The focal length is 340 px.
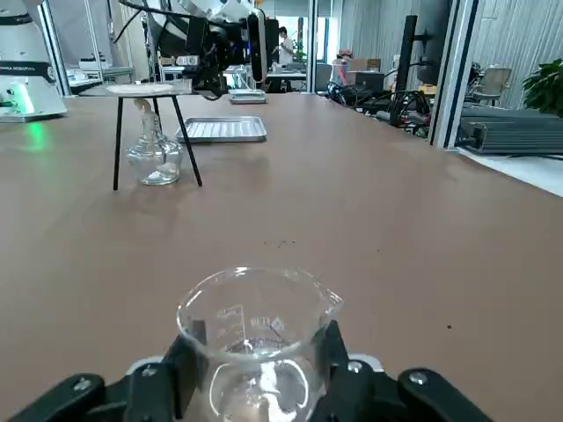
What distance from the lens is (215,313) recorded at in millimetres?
168

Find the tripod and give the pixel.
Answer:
(117, 145)

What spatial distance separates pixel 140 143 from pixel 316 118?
658mm

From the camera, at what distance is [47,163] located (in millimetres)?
579

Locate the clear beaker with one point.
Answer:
[256,326]

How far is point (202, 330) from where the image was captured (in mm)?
152

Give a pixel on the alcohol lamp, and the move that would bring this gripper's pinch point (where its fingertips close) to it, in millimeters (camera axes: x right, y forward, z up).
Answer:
[156, 158], offset (-165, 310, 128)

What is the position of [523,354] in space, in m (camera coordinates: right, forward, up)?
(0.152, 0.212, -0.090)

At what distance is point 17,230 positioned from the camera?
0.35 meters

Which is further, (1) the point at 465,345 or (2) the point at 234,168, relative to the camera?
(2) the point at 234,168

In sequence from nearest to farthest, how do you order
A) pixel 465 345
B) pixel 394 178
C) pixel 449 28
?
pixel 465 345, pixel 394 178, pixel 449 28

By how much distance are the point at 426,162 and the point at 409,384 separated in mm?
574

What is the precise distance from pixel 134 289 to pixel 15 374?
0.09 m

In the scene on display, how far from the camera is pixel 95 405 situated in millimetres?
96

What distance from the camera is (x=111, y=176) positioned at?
51.7cm

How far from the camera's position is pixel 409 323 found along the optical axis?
236mm

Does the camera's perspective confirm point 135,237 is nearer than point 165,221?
Yes

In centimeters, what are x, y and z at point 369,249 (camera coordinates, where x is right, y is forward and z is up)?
(8.3, 32.8, -3.5)

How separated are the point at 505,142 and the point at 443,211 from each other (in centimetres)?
41.0

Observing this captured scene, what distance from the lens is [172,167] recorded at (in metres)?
0.49
